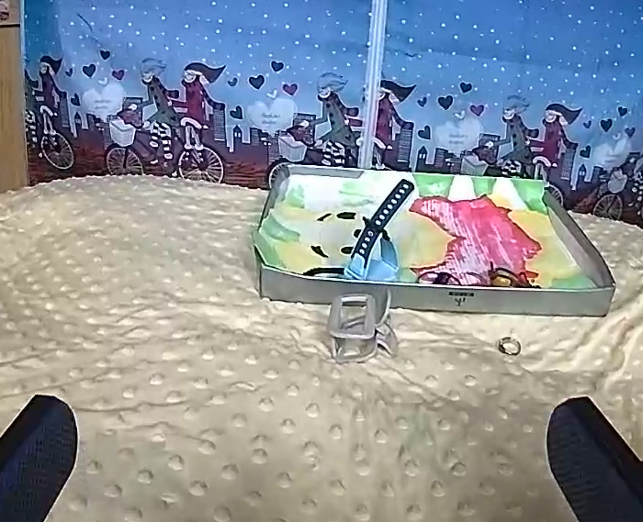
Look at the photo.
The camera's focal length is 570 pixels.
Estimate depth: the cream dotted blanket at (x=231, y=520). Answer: Approximately 28.3 cm
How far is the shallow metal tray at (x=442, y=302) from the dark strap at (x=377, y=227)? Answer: Approximately 9.3 cm
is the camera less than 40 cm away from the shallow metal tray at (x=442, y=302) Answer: No
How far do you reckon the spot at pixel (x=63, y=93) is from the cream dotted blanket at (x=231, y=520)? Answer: Approximately 110.6 cm
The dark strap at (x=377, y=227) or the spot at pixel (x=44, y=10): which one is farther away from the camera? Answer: The spot at pixel (x=44, y=10)
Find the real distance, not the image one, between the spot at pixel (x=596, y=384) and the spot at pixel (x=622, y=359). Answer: Approximately 5.1 cm
